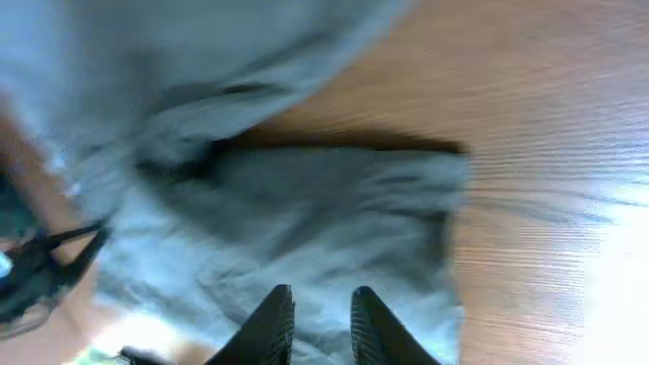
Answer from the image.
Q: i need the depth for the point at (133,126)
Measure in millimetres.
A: 318 millimetres
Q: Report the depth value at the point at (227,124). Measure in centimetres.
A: 24.3 centimetres
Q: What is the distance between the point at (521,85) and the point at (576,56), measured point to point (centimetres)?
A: 2.1 centimetres
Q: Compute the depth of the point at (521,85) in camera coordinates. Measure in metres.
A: 0.146 metres
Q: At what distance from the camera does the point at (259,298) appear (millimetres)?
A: 323 millimetres
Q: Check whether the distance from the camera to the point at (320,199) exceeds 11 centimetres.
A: Yes
